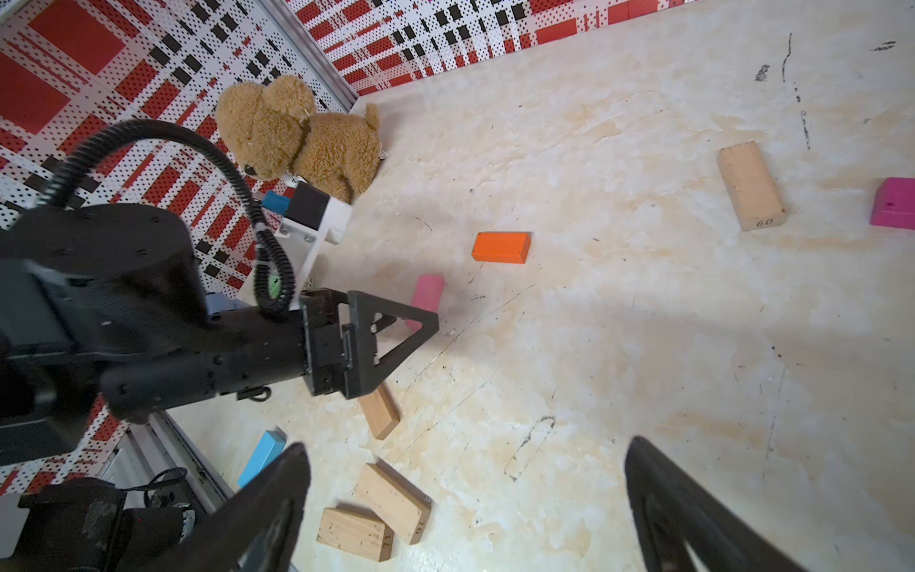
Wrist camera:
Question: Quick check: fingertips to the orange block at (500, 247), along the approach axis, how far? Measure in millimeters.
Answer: Around 265 mm forward.

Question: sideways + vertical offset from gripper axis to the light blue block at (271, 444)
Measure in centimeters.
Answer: Shift 22.4 cm to the left and 24.0 cm down.

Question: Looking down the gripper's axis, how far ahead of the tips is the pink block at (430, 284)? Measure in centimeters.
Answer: I'd say 28.5 cm.

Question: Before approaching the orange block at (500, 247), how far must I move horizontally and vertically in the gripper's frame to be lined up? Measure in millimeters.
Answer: The sideways and vertical offset from the gripper's axis to the orange block at (500, 247) is 41 mm to the right and 37 mm down.

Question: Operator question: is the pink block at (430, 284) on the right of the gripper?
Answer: Nope.

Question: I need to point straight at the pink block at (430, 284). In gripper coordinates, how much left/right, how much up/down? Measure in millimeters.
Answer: To center the pink block at (430, 284) on the tool axis, the gripper moves 39 mm to the left and 90 mm down.

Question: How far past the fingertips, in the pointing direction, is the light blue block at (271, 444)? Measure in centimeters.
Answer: Approximately 19.3 cm.

